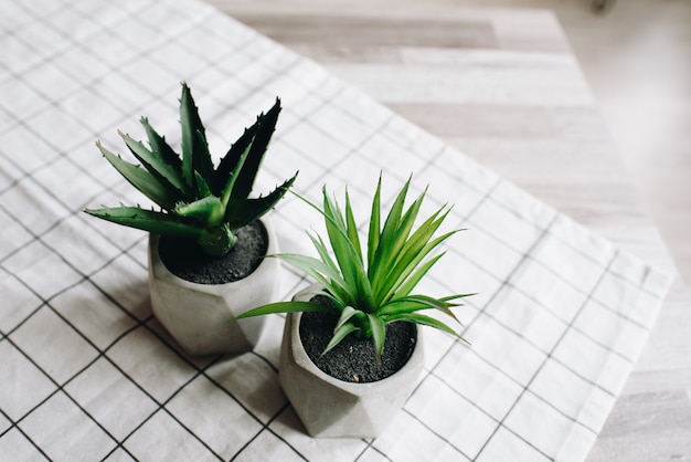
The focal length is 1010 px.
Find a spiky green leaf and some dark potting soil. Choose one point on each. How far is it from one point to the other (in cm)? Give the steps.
Spiky green leaf: at (148, 221), depth ~ 56.4 cm
Dark potting soil: at (355, 349), depth ~ 59.3 cm
Gap across the image ~ 13.9 cm
Depth gap = 59.3 - 56.4 = 2.9 cm
Straight-line distance = sqrt(gap across the image**2 + depth gap**2) = sqrt(13.9**2 + 2.9**2) = 14.2 cm
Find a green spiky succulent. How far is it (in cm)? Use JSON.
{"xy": [372, 271], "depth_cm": 57.9}
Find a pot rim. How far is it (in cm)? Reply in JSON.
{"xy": [343, 384], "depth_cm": 57.6}
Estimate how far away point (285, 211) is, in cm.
75.8
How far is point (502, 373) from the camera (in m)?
0.678
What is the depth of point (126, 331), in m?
0.667
